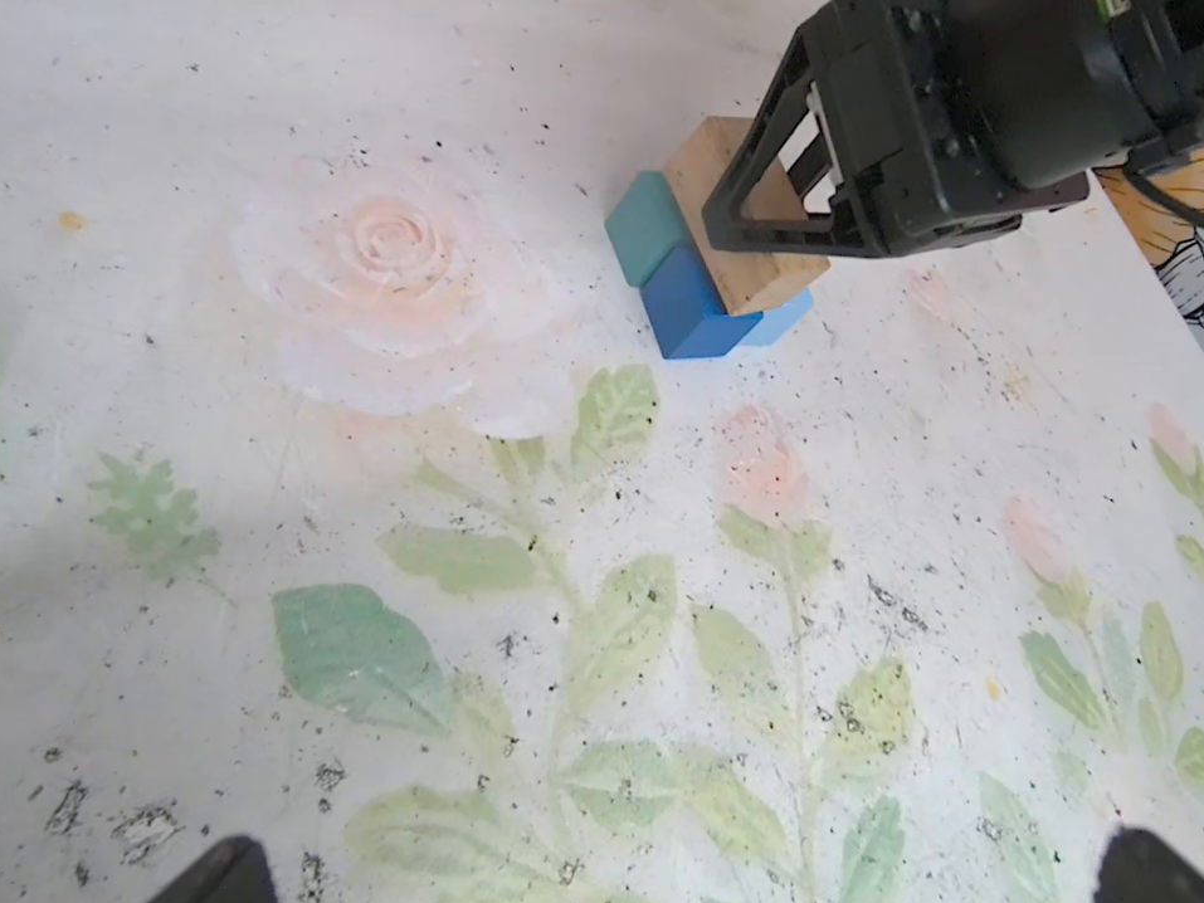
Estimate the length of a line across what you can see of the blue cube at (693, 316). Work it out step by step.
Real span ≈ 4.0 cm
Opposite edges: (653, 274), (728, 352)
Span in pixels = sqrt((728 - 653)^2 + (352 - 274)^2) = 108 px
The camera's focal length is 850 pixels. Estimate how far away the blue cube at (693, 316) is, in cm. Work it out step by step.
Distance from the camera = focal length * real span / span in pixels = 850 * 4.0 / 108 = 31.5 cm
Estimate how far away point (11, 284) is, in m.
0.22
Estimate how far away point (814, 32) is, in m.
0.23
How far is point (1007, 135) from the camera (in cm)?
22.1
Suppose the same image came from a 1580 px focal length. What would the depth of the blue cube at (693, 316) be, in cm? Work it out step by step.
Distance from the camera = focal length * real span / span in pixels = 1580 * 4.0 / 108 = 58.5 cm
